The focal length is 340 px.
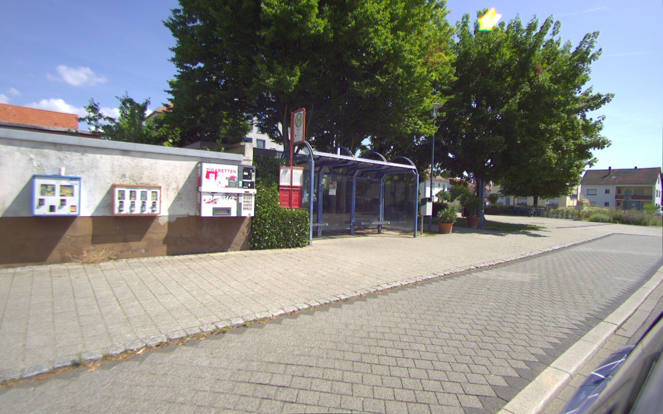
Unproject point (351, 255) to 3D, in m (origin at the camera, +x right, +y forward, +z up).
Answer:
(0.53, 7.37, -1.09)

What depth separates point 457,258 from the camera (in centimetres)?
763

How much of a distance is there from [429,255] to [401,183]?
587 inches

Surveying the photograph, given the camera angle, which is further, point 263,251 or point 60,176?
point 263,251

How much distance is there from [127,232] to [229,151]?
9.28 ft

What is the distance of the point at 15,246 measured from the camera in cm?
508

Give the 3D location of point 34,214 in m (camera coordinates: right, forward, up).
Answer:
(-4.32, 5.06, -0.16)

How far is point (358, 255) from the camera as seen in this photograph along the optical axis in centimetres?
743

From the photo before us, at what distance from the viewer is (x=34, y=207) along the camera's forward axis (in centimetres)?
506

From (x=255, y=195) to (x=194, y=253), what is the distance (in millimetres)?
1756

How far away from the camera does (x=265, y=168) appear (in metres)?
8.24

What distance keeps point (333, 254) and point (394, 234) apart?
15.8 ft

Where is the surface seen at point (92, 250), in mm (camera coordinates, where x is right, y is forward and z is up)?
(-3891, 5687, -768)

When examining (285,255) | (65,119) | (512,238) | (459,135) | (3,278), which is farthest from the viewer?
(65,119)

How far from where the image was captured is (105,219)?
5799mm

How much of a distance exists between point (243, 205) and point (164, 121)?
5889mm

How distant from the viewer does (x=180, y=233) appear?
6.60m

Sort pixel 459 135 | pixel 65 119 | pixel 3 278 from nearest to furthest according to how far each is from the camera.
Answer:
pixel 3 278, pixel 459 135, pixel 65 119

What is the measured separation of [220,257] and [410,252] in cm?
436

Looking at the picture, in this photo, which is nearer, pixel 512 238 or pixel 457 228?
pixel 512 238

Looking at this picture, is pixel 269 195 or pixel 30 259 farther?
pixel 269 195

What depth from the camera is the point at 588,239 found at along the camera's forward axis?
12663 mm

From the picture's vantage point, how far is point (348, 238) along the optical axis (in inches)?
393
